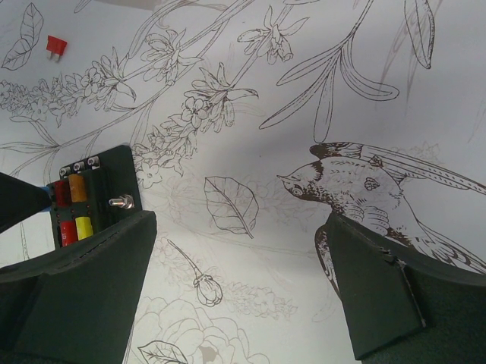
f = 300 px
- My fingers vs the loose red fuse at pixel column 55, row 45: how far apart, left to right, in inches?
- Left 6.2 in
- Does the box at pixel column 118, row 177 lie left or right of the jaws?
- Left
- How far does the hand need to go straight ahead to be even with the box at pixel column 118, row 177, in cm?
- Approximately 6.5 cm
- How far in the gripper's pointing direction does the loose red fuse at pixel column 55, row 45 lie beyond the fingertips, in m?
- Approximately 0.170 m
